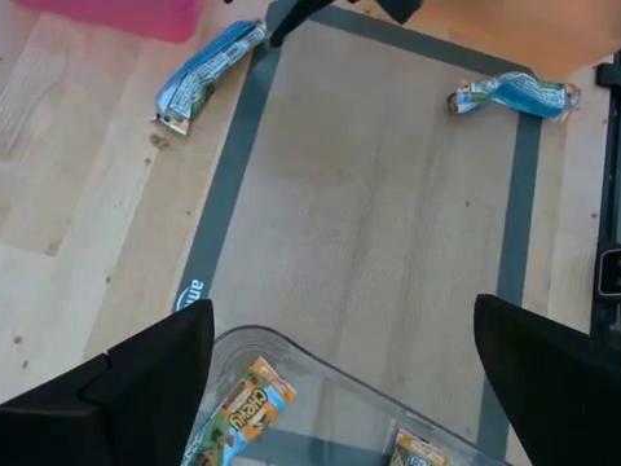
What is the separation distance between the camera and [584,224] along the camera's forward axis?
41.0 cm

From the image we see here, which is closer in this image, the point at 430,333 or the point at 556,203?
the point at 430,333

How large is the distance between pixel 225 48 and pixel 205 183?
122mm

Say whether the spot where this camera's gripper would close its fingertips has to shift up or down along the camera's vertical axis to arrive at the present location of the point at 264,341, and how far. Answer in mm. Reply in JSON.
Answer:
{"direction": "down", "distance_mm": 68}

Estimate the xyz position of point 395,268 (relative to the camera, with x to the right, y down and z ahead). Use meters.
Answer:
(0.074, 0.031, 0.370)

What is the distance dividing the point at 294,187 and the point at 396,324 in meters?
0.15

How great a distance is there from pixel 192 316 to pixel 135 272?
0.27 meters

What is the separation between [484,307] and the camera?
10.2cm

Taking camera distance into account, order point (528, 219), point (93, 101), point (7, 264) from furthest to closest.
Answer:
point (528, 219), point (93, 101), point (7, 264)

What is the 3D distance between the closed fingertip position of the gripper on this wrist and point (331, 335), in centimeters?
24.8

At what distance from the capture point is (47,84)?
35.9 cm

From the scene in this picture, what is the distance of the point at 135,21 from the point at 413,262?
0.33m

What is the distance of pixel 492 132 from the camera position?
0.42m

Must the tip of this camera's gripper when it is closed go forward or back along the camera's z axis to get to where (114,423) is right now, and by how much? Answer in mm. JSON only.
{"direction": "back", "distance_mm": 49}

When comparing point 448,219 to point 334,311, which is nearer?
point 334,311

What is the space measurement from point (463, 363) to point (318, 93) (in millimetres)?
276

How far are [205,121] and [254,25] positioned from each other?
0.10m

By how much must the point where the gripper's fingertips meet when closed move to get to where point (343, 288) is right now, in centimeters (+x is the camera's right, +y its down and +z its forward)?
(2.0, 2.7, 25.0)

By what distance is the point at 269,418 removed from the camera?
306mm

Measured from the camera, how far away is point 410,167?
39.5 centimetres

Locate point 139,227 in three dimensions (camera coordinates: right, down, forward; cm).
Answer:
(-14.2, -0.5, 34.4)

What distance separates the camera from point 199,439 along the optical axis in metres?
0.31

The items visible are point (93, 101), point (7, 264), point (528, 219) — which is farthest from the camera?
point (528, 219)

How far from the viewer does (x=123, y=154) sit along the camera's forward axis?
35.6 cm

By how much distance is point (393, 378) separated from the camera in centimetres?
34.8

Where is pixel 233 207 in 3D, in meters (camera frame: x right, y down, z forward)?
(-0.066, -0.022, 0.360)

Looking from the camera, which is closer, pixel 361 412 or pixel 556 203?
pixel 361 412
